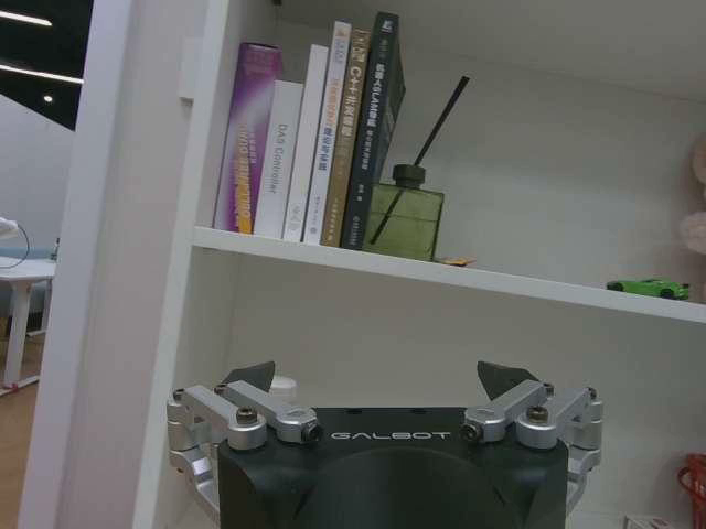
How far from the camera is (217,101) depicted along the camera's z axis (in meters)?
0.414

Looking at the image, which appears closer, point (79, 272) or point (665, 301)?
point (665, 301)

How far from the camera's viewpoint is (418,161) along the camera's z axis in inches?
21.36

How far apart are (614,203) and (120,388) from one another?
2.638 ft

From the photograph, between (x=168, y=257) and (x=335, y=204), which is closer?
(x=335, y=204)

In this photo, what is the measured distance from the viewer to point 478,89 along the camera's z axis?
652 mm

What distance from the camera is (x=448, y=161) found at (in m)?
0.654

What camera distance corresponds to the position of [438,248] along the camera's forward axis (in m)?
0.657

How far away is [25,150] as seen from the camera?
13.156ft

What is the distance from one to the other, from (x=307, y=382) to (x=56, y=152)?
4.979 m

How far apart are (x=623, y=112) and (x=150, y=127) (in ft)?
2.353

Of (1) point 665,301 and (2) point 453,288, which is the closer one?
(1) point 665,301

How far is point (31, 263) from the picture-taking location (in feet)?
9.887

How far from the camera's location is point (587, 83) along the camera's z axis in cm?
66.0

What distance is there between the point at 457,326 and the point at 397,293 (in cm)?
10.5

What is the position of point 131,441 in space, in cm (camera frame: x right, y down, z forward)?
(-33.2, 25.6, 64.6)

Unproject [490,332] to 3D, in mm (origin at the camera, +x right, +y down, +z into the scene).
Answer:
(210, 95, 667)

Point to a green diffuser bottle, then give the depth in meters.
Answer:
(402, 218), 0.527 meters

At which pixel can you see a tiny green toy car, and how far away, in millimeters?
(652,288), 487 millimeters
